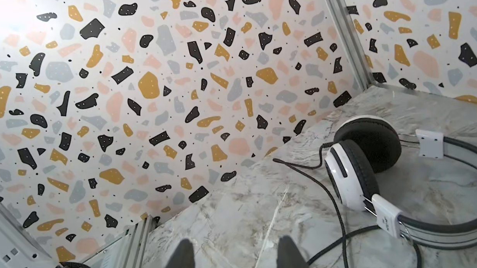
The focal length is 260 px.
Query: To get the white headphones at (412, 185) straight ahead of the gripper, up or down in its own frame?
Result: down
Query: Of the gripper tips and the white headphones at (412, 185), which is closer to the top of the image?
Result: the white headphones at (412, 185)
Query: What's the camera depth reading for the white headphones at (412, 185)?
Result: around 394 mm
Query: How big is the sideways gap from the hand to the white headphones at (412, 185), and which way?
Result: 272 mm to the right
